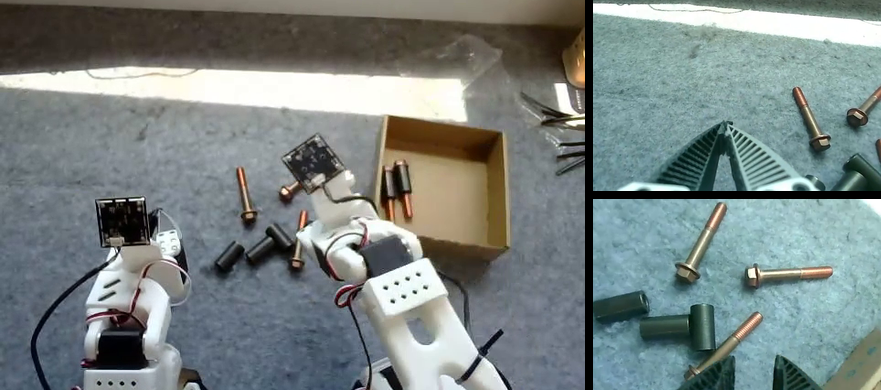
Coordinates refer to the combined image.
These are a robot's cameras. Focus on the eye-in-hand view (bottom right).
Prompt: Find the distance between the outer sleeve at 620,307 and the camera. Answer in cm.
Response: 17 cm

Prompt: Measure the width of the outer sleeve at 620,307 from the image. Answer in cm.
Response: 2 cm

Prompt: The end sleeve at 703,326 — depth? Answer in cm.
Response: 18 cm

